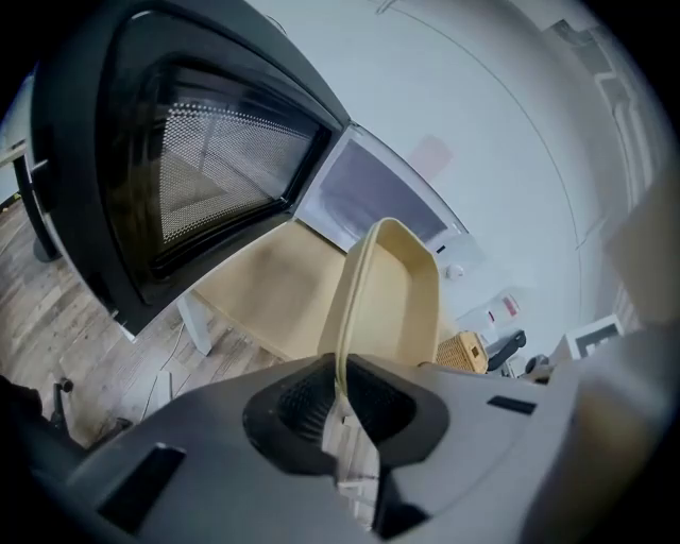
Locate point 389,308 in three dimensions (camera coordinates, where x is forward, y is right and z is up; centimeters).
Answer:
(17.4, 5.5, -4.0)

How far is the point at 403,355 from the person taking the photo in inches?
6.27

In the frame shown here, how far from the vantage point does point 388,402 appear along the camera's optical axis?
2.63 inches

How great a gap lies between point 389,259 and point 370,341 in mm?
98

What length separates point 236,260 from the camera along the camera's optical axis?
271 millimetres

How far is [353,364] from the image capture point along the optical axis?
0.095 meters

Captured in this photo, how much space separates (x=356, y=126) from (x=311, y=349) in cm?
42.3

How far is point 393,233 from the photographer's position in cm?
17.5

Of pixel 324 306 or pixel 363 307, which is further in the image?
pixel 324 306

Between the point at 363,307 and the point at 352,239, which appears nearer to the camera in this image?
the point at 363,307

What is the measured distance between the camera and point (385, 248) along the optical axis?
0.191 m

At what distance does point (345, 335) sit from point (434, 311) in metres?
0.114

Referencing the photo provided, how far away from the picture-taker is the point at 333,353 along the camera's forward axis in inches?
4.15

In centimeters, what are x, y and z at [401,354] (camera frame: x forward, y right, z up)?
(16.1, 6.7, -9.0)

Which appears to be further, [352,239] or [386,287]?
[352,239]

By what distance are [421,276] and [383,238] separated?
0.230ft

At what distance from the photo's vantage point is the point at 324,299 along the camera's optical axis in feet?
1.096

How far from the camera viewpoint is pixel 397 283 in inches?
7.44

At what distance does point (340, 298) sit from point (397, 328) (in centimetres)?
9.0

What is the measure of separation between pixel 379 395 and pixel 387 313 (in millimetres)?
105

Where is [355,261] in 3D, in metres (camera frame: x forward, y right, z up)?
(0.133, 0.012, 0.009)
